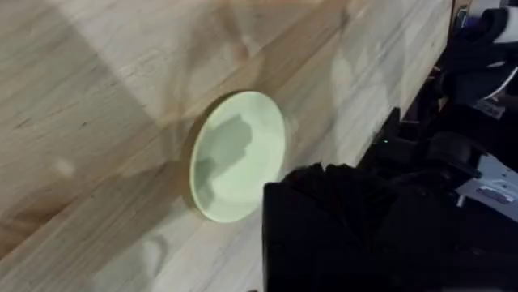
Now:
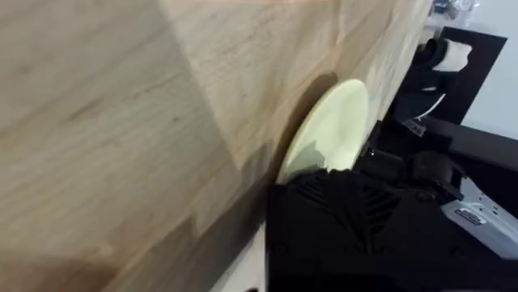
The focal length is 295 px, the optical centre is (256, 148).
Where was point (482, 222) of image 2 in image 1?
[510, 200]
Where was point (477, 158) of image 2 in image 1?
out of view
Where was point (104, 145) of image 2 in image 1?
[39, 138]
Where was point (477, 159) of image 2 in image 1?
out of view
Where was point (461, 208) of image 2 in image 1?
[482, 187]
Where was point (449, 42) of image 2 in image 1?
[510, 9]
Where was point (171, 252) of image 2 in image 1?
[108, 200]
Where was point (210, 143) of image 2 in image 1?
[120, 136]
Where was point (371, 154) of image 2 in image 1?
[385, 141]
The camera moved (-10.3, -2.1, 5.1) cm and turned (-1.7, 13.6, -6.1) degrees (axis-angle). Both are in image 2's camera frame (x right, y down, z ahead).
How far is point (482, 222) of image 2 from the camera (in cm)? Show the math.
Same point in image 1: (510, 200)
Lens distortion: small
With the camera's turn undone = (510, 200) rotated by (1.7, -13.6, 6.1) degrees = (401, 203)
Parallax in x = 401 - 482 = -81 px
Pixels from centre = 401 - 256 = 145 px
Depth = (focal length * move right - pixels from centre * move ahead) / parallax = (295 * (-10.3) - 145 * 5.1) / (-81) = (-3038.5 - 739.5) / (-81) = -3778 / (-81) = 46.6 cm
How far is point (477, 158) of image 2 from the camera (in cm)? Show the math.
Same point in image 1: out of view, so can't triangulate
Depth by eye ~ 186.6 cm
